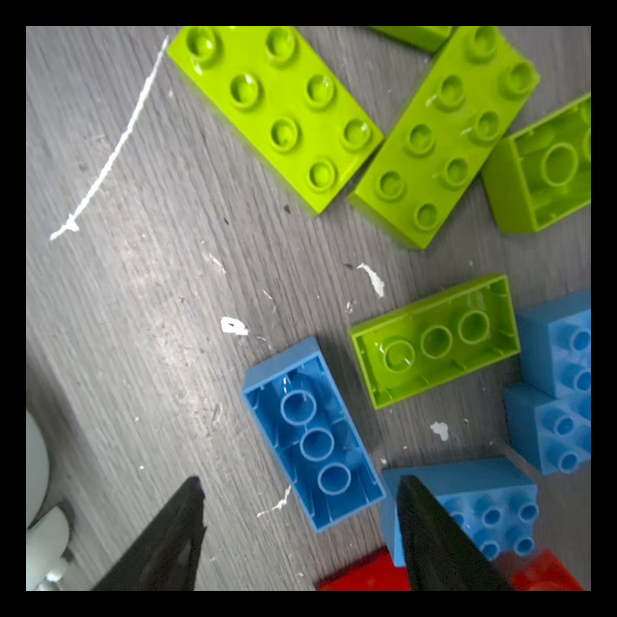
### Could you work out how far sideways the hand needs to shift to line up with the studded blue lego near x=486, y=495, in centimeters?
Right: 8 centimeters

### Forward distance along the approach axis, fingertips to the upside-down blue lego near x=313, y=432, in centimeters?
~2 centimeters

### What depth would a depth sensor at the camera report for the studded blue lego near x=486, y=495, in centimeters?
~13 centimeters

